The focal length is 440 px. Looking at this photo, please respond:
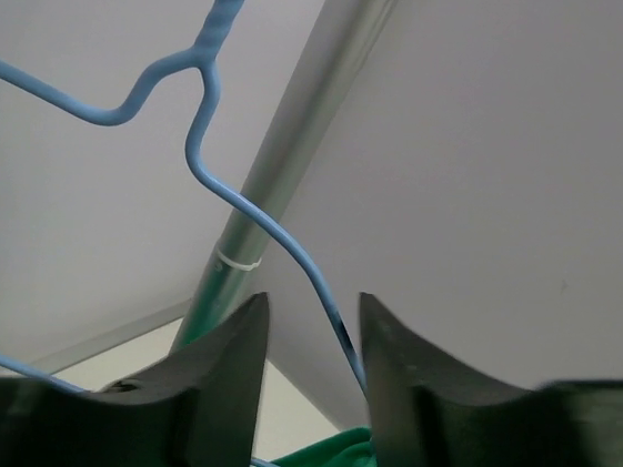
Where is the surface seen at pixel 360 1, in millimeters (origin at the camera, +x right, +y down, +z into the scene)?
(15, -70, 134)

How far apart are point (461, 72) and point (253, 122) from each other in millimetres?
251

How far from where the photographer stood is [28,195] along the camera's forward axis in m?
0.350

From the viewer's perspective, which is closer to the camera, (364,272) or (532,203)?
(532,203)

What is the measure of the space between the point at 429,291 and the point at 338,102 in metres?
0.456

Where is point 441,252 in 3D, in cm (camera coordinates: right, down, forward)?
(16.6, 2.4, 55.3)

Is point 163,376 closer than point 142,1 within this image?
Yes

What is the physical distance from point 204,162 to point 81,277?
18.2 cm

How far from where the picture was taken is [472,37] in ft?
1.641

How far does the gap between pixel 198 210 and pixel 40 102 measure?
0.256 m

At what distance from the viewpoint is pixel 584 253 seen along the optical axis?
1.542 feet

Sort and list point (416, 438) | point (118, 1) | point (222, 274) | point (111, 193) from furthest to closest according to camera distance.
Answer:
point (111, 193), point (118, 1), point (222, 274), point (416, 438)

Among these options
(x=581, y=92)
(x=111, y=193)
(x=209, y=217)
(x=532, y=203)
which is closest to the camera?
(x=111, y=193)

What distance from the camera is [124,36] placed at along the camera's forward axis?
331 mm

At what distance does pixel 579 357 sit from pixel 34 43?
590mm

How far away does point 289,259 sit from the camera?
678mm

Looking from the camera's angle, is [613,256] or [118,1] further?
[613,256]

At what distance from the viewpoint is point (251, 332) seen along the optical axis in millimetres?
113

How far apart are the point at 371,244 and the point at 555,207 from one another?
0.753ft

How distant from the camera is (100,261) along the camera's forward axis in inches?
18.35

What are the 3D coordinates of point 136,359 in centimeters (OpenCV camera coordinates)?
(-21.6, 15.6, 53.0)

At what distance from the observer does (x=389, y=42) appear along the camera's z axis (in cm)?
55.0

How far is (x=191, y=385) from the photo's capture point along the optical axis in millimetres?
71
